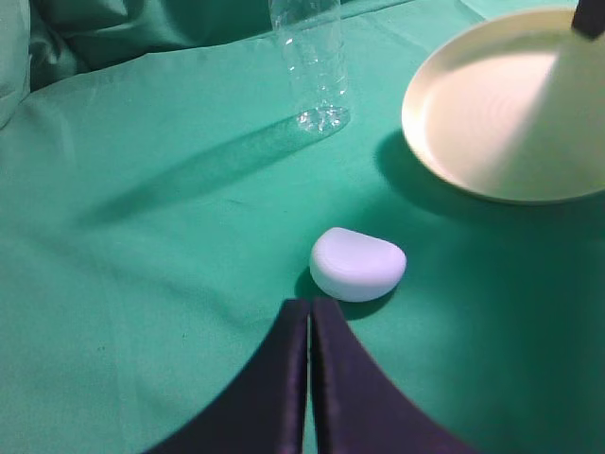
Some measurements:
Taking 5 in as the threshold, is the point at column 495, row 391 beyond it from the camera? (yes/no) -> yes
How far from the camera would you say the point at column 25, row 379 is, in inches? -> 12.6 in or so.
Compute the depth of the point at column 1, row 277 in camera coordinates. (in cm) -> Roughly 39.7 cm.
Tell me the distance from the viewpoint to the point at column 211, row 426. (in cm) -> It's roughly 6.6 cm from the lens.
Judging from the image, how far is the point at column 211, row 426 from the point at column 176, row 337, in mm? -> Roughly 257 mm.
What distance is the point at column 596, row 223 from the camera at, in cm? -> It's 29.0 cm away.
